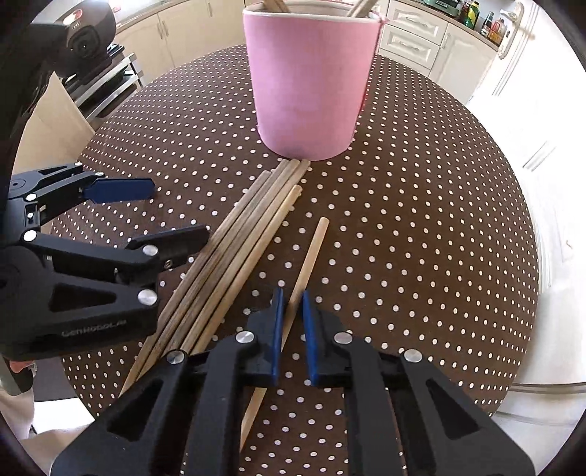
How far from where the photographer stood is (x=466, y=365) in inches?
4.39

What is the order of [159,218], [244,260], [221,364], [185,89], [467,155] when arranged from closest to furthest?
[221,364]
[244,260]
[159,218]
[467,155]
[185,89]

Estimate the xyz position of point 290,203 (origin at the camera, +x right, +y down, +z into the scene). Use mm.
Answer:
(-2, -24, 147)

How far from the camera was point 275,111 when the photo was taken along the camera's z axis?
12.6 centimetres

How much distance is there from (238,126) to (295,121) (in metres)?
0.084

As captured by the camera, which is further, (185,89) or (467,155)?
(185,89)

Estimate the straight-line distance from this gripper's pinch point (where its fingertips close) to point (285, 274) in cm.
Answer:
1.8

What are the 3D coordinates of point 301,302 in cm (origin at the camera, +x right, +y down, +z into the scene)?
(0.5, 3.6, 12.6)

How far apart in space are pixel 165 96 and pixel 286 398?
1.099 feet

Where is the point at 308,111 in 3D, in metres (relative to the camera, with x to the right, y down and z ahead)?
(0.009, -0.076, 0.119)

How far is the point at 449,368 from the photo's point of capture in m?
0.113

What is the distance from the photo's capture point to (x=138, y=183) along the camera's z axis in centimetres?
13.2

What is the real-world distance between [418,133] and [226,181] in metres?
0.191

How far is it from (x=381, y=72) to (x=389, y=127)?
13.6cm

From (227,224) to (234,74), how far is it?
220 mm

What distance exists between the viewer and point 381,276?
0.138 meters

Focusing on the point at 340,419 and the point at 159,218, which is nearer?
the point at 340,419

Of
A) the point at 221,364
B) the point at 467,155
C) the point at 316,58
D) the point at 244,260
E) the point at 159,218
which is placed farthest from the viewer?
the point at 467,155

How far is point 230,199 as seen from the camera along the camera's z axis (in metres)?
0.154

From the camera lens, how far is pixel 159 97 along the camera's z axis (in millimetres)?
214

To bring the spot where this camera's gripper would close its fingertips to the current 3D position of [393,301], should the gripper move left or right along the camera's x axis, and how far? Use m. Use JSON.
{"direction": "right", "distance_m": 0.064}

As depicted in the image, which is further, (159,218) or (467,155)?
(467,155)

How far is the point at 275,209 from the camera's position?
14.2 centimetres

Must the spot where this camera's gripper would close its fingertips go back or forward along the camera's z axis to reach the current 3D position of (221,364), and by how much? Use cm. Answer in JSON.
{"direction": "back", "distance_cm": 6.6}

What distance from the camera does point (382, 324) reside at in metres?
0.127

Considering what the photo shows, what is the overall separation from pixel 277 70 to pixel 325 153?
0.075 m

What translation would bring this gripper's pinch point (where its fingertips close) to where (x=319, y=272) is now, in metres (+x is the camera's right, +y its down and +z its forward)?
(0.015, -0.017, 0.008)
